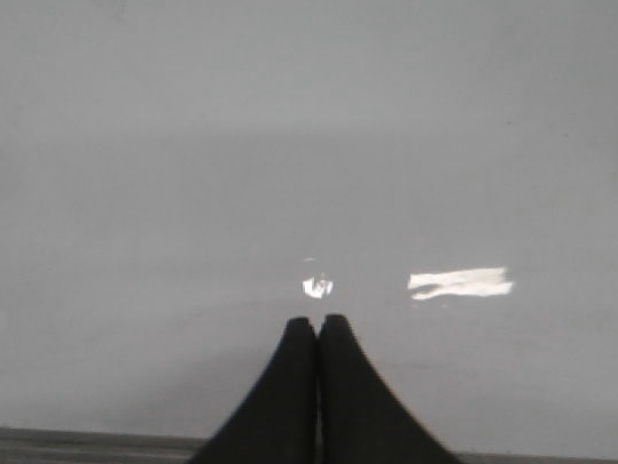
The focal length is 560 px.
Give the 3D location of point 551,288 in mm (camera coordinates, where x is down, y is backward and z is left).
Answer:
(14, -143, -62)

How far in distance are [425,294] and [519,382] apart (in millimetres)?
32

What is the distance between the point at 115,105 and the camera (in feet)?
0.51

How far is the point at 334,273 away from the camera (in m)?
0.15

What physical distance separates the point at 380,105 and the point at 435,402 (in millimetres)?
79

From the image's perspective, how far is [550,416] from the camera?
0.14m

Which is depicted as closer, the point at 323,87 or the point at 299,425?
the point at 299,425

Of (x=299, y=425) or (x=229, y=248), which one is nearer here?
(x=299, y=425)

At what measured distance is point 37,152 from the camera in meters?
0.16

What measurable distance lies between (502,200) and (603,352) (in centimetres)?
4.6

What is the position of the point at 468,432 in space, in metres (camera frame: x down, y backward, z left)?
(0.051, -0.146, -0.041)

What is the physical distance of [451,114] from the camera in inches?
5.69

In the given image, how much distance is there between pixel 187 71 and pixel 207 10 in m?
0.02

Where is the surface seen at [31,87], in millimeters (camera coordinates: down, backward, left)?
(-41, -158, 78)

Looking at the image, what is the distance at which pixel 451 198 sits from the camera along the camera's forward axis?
0.14 meters

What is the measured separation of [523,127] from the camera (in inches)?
5.62

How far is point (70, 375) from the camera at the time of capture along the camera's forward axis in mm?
158

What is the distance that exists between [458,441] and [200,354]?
71 millimetres

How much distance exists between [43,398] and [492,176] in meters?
0.14

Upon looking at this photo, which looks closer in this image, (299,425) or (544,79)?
(299,425)

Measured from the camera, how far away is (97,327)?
157 mm
